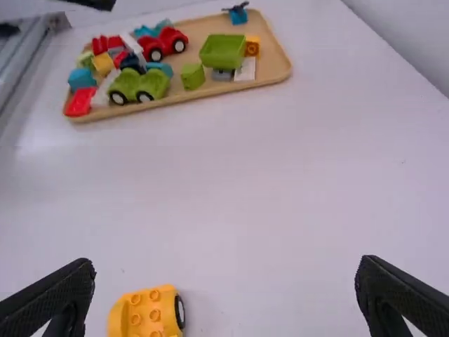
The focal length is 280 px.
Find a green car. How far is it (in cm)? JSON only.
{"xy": [131, 87], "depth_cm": 42.8}
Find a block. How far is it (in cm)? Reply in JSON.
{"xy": [192, 73], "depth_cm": 42.6}
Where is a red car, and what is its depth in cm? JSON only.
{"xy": [170, 41], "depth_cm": 50.8}
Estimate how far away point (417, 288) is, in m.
0.068
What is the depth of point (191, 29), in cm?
58.5
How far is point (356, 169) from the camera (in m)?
0.318
